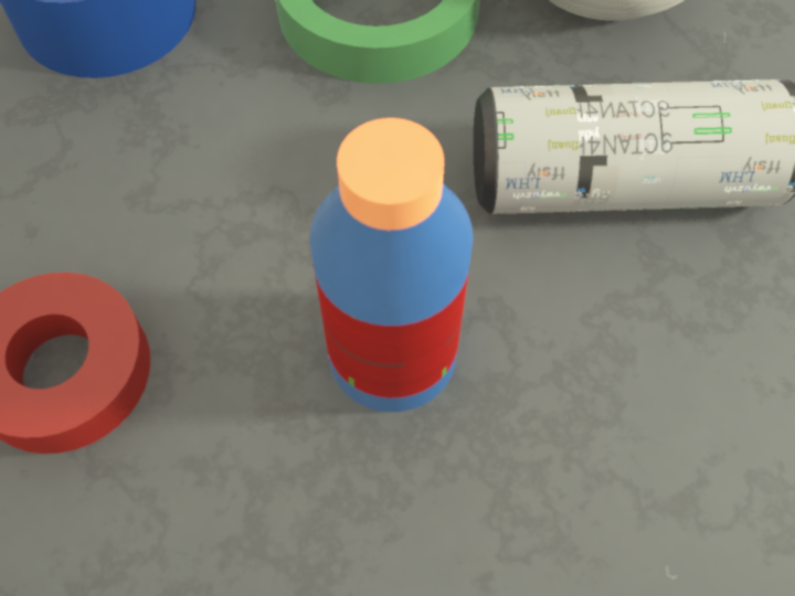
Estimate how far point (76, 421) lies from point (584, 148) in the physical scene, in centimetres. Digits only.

22.1

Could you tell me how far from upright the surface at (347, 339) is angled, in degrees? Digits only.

0

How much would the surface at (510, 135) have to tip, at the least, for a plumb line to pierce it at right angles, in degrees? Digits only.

24

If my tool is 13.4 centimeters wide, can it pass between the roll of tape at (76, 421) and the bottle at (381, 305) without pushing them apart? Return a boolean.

false

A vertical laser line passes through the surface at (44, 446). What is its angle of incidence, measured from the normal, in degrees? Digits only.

90

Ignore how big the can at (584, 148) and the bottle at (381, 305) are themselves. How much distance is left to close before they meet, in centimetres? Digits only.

4.3

